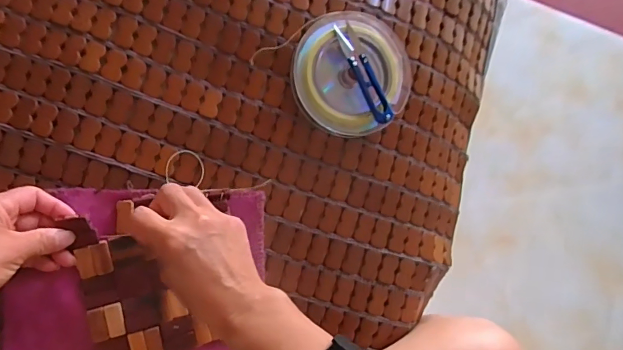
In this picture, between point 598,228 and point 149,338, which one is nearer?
point 149,338

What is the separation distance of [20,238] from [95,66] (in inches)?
6.35

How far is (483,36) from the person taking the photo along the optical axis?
538 millimetres

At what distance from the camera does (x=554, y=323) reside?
3.002 feet

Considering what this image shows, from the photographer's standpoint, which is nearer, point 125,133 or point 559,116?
point 125,133

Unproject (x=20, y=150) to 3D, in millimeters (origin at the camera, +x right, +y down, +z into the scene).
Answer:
(-251, -22, 353)

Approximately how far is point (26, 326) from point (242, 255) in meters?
0.197

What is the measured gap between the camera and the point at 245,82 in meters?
0.422

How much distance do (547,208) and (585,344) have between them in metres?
0.276

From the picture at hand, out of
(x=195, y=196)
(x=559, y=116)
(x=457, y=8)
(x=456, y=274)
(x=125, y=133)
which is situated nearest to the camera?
(x=195, y=196)

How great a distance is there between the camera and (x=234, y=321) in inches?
11.77

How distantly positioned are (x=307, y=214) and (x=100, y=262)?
0.640ft

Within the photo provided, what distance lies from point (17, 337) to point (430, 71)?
0.463m

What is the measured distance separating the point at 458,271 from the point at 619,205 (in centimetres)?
38.3

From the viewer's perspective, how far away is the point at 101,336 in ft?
1.153

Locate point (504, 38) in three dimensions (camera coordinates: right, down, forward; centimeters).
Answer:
(38.7, -27.6, 98.2)

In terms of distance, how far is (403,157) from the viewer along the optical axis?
0.463 metres

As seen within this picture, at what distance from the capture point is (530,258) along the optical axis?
3.001 feet

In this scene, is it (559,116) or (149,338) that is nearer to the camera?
(149,338)

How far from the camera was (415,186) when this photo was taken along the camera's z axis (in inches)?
18.41

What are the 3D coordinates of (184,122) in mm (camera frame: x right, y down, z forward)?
(-119, -48, 400)

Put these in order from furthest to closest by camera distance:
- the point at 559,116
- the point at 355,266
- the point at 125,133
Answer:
the point at 559,116, the point at 355,266, the point at 125,133

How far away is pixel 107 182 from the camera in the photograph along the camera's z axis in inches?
14.72
